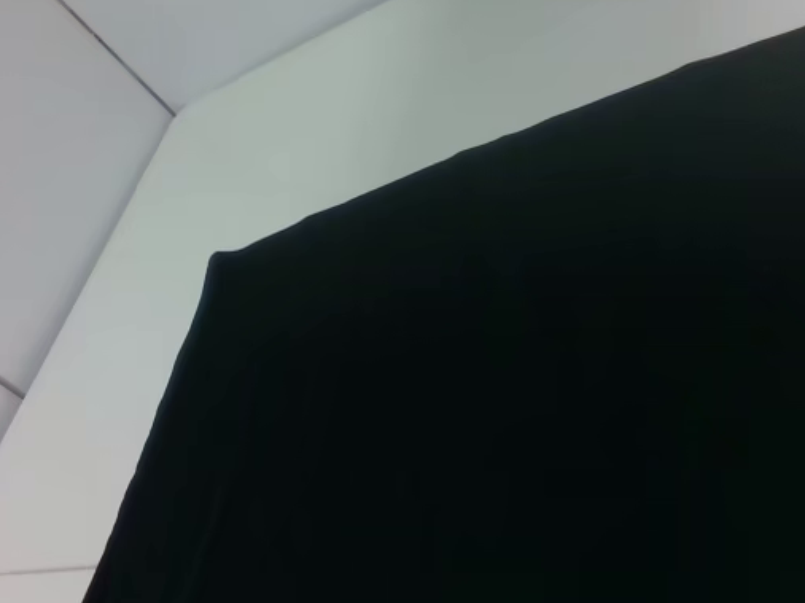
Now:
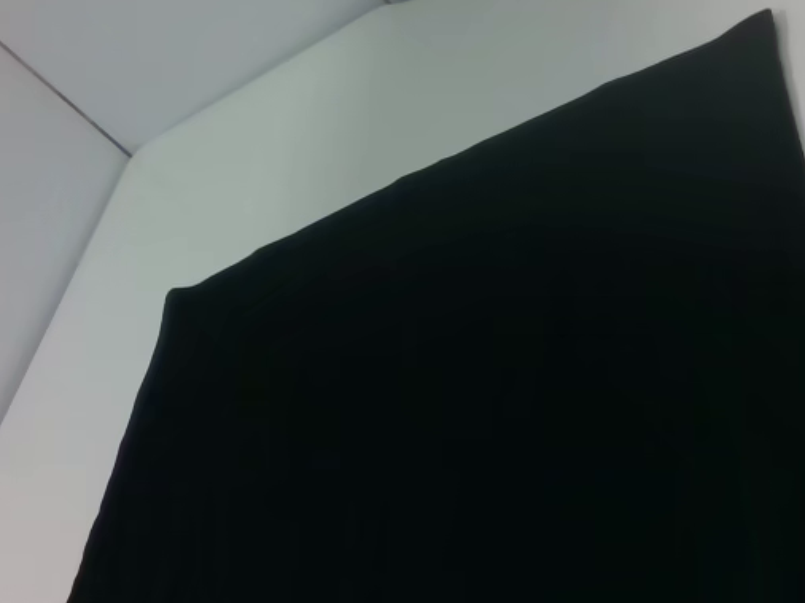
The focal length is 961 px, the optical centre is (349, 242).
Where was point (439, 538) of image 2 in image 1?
[497, 526]
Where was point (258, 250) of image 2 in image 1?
[307, 218]
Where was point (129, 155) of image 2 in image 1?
[173, 114]
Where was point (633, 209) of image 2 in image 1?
[716, 198]
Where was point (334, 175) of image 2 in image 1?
[389, 146]
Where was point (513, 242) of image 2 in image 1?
[582, 225]
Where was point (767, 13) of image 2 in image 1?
out of view
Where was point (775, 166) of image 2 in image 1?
out of view
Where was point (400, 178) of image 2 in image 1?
[459, 153]
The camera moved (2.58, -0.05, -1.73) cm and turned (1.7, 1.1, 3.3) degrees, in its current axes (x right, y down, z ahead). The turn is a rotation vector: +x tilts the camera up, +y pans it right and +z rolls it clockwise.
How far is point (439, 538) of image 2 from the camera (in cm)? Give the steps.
Same point in image 1: (497, 526)
Lens distortion: small
With the camera's turn undone = (497, 526) rotated by (-1.7, -1.1, -3.3) degrees = (496, 548)
Shift in x = 496 − 439 = 57 px
Pixels from centre = 496 − 349 = 147 px
Depth = (focal length × move right − pixels from centre × move ahead) / shift = (961 × 2.58 − 147 × (-1.73)) / 57 = (2479.38 − (-254.31)) / 57 = 2733.69 / 57 = 48.0 cm
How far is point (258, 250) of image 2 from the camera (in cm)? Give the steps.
Same point in image 1: (307, 218)
Lens distortion: small
With the camera's turn undone = (307, 218) rotated by (-1.7, -1.1, -3.3) degrees = (288, 249)
Shift in x = 288 − 258 = 30 px
Pixels from centre = 288 − 349 = -61 px
Depth = (focal length × move right − pixels from centre × move ahead) / shift = (961 × 2.58 − (-61) × (-1.73)) / 30 = (2479.38 − 105.53) / 30 = 2373.85 / 30 = 79.1 cm
